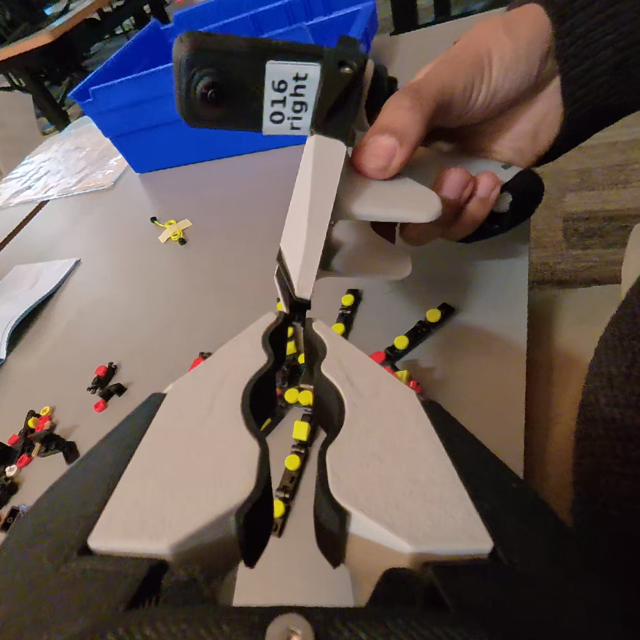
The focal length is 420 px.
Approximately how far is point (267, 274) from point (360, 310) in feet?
0.29

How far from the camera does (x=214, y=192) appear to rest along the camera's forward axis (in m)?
0.44

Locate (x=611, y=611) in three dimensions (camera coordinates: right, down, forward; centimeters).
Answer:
(4.0, 4.1, 5.7)

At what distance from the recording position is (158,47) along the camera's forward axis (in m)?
0.58

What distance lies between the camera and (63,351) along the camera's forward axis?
33.6cm

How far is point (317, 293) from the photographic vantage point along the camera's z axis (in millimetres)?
298

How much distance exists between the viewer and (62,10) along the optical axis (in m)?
2.08

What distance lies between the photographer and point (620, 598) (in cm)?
13.0

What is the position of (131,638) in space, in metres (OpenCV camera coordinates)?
(-0.023, 0.038, 0.046)

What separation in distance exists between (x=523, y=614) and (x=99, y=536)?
0.06 m

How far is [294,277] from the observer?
14.7cm

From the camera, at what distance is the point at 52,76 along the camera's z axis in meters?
2.31

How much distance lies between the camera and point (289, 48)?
237 millimetres

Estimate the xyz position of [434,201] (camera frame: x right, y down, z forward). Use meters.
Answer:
(0.045, -0.046, 0.176)
